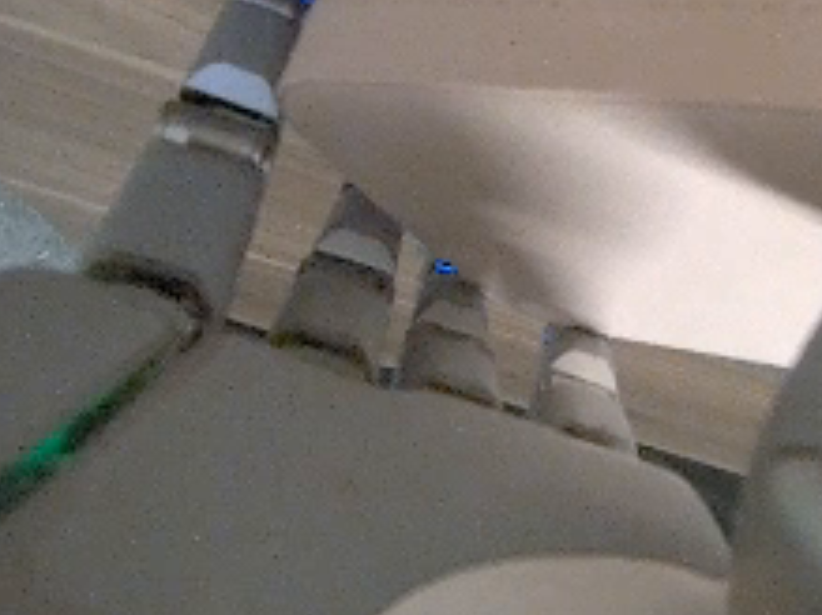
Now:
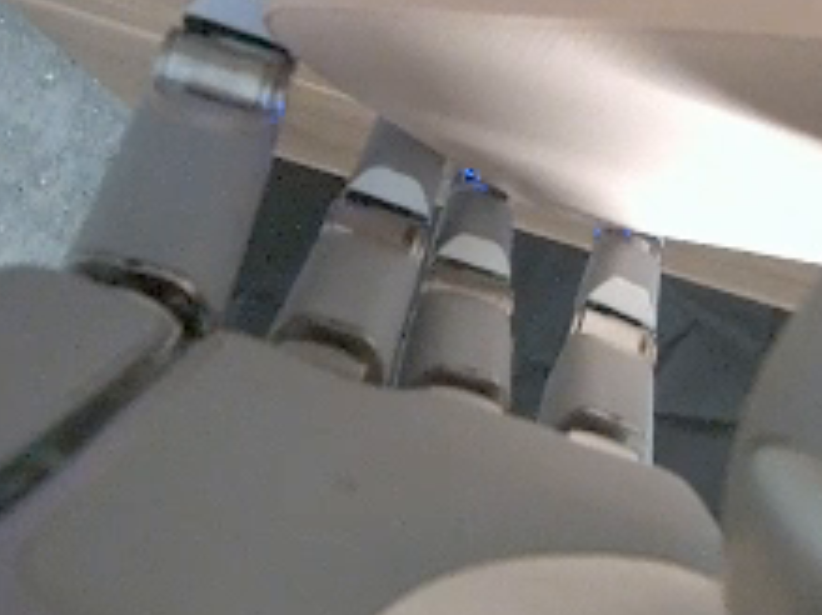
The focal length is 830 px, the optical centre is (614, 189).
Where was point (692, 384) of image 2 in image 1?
hidden
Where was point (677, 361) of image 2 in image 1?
hidden
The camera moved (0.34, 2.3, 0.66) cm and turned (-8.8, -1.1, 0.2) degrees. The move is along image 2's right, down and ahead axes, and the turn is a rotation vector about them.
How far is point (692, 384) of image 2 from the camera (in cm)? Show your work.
In image 1: hidden, so can't triangulate
Depth ≈ 64.8 cm
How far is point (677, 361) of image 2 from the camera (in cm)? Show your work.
In image 1: hidden, so can't triangulate
Depth ≈ 65.0 cm
